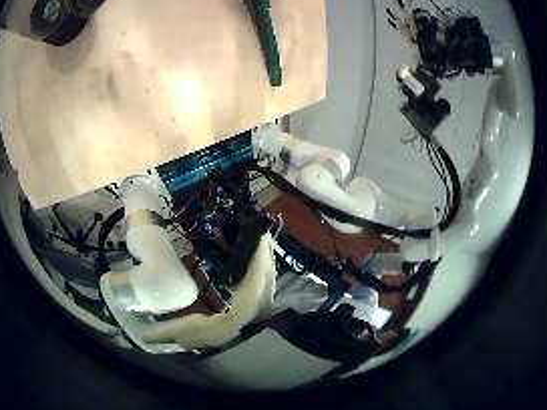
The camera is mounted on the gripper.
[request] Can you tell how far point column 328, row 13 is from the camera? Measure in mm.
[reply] 417 millimetres
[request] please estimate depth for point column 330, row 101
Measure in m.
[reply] 0.97 metres
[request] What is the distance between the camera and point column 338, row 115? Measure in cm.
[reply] 103 centimetres
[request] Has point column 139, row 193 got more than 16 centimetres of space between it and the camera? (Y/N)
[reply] Y
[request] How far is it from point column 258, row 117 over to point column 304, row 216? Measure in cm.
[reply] 163 centimetres
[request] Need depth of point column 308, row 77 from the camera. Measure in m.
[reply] 0.44 metres
